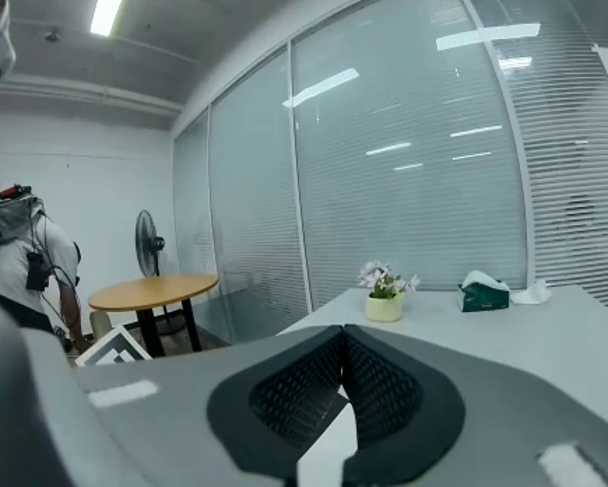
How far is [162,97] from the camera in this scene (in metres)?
2.198

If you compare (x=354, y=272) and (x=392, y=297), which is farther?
(x=354, y=272)

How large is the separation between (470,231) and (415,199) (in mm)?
253

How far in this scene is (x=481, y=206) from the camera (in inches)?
23.79

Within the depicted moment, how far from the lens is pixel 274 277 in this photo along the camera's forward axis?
139.7 centimetres

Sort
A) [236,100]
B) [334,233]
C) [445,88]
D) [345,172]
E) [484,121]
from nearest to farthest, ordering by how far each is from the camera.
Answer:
[484,121] → [445,88] → [345,172] → [334,233] → [236,100]

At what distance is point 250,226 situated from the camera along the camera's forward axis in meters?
1.478

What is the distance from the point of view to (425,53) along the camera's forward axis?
1.985ft

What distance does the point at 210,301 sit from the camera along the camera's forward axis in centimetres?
215.9

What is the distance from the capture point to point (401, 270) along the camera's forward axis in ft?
2.794

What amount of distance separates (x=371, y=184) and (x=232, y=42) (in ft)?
6.273

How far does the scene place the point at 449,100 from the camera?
1.964 feet

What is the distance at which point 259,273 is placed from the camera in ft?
4.923

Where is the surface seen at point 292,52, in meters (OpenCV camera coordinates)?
(-0.124, -1.198, 1.056)

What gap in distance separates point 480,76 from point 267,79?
4.184ft

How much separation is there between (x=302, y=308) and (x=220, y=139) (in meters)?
1.474

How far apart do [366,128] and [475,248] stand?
0.702 metres

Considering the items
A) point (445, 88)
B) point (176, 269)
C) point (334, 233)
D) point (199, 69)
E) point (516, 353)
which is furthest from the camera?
point (176, 269)

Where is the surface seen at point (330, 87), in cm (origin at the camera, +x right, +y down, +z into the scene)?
(11.1, -81.1, 93.2)

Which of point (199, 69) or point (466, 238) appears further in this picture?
point (199, 69)

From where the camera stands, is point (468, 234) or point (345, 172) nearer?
point (468, 234)

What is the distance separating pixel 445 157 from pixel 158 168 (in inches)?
118.49

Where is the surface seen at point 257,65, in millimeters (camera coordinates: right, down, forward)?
(-391, -1273, 1253)
